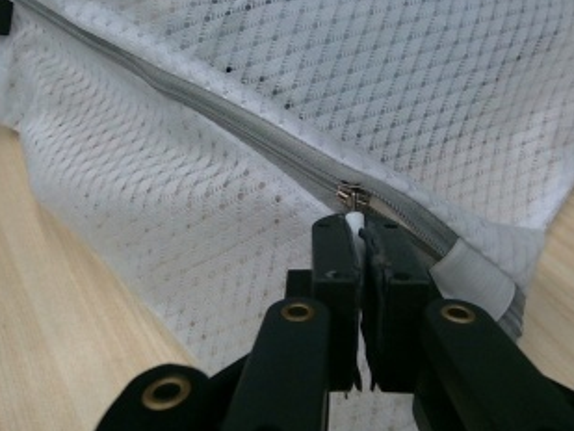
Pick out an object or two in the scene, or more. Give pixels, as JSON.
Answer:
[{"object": "metal zipper slider", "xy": [348, 194]}]

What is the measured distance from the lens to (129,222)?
16.6 cm

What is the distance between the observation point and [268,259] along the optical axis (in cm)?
13.5

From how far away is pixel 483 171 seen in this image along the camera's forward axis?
0.173 meters

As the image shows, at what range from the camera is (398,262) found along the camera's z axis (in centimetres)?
7.7

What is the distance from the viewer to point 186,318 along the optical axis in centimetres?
14.7

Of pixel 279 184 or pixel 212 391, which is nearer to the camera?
pixel 212 391

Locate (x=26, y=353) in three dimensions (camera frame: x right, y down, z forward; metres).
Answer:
(-0.099, 0.053, 0.159)

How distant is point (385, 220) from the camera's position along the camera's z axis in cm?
9.6

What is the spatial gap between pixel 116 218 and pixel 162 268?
0.032 meters

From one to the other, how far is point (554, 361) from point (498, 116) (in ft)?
0.342

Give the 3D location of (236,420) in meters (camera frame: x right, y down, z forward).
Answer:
(-0.006, 0.025, 0.048)

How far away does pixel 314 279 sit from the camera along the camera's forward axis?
0.074 meters

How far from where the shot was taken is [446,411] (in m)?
0.060

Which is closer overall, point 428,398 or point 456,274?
point 428,398

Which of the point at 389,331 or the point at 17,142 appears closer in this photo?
the point at 389,331

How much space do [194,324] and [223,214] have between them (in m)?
0.040

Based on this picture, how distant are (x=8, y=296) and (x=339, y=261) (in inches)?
6.27
